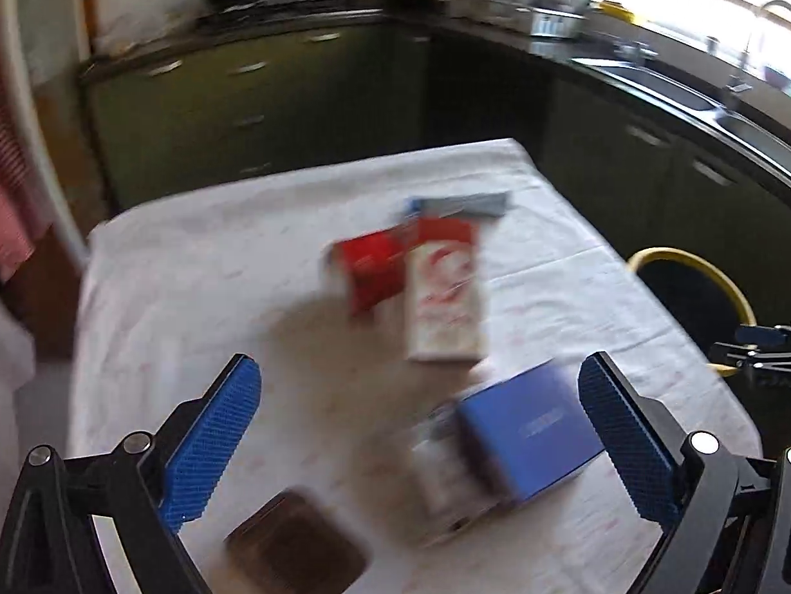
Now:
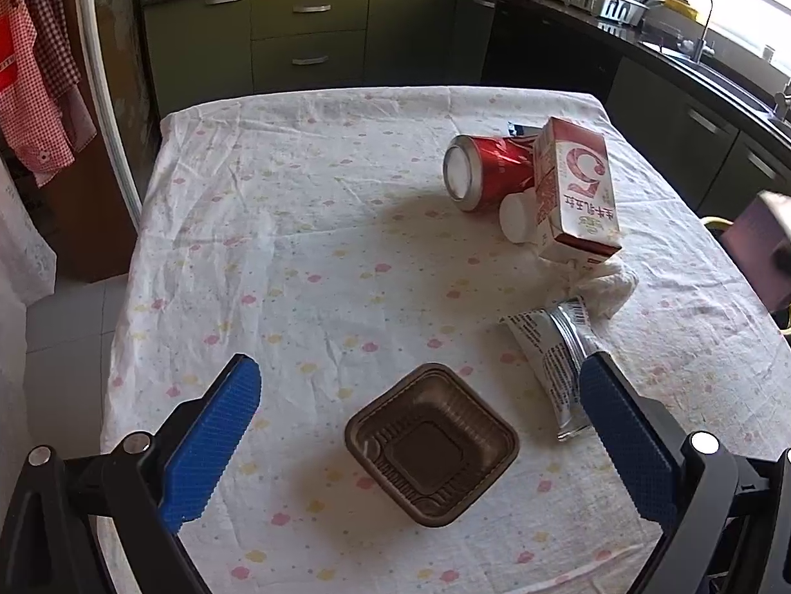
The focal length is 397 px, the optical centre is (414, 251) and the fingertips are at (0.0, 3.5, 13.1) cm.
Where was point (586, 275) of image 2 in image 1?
[456, 380]
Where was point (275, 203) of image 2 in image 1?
[178, 325]
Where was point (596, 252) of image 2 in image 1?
[459, 364]
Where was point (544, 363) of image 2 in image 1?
[413, 473]
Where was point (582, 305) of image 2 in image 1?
[454, 411]
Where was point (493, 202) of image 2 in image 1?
[367, 310]
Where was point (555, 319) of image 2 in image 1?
[424, 429]
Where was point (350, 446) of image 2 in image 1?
[233, 555]
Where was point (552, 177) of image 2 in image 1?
[409, 290]
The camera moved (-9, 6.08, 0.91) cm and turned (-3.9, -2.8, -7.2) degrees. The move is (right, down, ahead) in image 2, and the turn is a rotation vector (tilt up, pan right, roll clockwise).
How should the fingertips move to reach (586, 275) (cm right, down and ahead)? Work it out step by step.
Same point in image 1: (456, 380)
Lens distortion: too large to triangulate
Estimated depth ≈ 25.9 cm
Right of the camera ≈ 12.0 cm
Down from the camera ≈ 1.7 cm
Offset = (right, down, depth) - fingertips = (12.0, 1.7, 25.9) - (0.0, 3.5, 13.1) = (12.0, -1.8, 12.8) cm
If I closed now, would that point be between the fingertips? no
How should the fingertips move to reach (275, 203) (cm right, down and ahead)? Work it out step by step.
Same point in image 1: (178, 325)
Lens distortion: too large to triangulate
Estimated depth ≈ 32.2 cm
Right of the camera ≈ -11.9 cm
Down from the camera ≈ -4.1 cm
Offset = (right, down, depth) - fingertips = (-11.9, -4.1, 32.2) - (0.0, 3.5, 13.1) = (-11.9, -7.6, 19.1) cm
If I closed now, would that point be between the fingertips? no
